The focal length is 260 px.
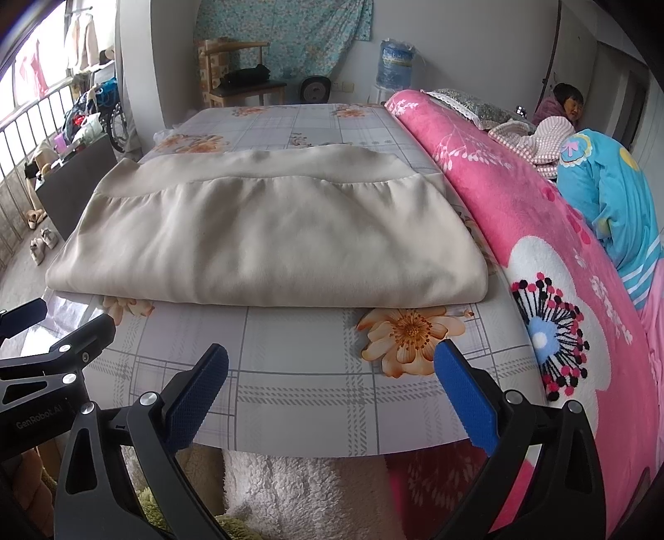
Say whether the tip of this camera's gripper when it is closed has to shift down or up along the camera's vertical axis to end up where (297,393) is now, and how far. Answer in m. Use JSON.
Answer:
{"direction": "down", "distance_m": 0.050}

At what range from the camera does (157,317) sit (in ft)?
0.662

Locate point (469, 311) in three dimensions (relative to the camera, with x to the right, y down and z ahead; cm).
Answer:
(12.7, 3.2, 20.6)

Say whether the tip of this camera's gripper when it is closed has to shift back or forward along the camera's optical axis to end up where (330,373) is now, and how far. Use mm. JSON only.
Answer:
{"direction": "forward", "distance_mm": 56}

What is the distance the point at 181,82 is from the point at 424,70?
187.7 centimetres

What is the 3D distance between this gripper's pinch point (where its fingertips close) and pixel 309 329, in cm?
8.1

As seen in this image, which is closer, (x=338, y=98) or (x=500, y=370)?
(x=500, y=370)

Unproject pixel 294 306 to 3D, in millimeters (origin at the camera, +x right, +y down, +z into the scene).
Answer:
(-29, 26, 209)

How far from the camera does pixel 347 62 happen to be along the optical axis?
1.465m

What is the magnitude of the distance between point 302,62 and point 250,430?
2196 millimetres

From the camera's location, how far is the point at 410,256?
0.223 metres

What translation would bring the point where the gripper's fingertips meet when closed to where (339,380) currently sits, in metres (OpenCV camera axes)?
(0.007, 0.042, 0.052)

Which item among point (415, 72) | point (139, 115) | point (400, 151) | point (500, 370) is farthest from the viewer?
point (415, 72)

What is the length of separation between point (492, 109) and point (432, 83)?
148.5cm

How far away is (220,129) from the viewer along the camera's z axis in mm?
485

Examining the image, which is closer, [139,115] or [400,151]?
[400,151]

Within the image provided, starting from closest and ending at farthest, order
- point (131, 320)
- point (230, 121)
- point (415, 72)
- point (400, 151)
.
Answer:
point (131, 320), point (400, 151), point (230, 121), point (415, 72)

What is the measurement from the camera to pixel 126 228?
0.228 meters

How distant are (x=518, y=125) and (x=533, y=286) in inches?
28.35

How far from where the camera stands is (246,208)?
237mm

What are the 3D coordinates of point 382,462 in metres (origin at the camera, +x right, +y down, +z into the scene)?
(0.043, 0.151, 0.164)

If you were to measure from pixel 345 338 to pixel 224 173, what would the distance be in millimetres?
232

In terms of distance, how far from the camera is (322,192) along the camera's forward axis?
10.14 inches

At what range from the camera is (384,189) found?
11.03 inches

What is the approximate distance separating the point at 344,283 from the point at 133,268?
0.194 meters

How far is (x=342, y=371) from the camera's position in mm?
186

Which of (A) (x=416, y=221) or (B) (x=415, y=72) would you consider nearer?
(A) (x=416, y=221)
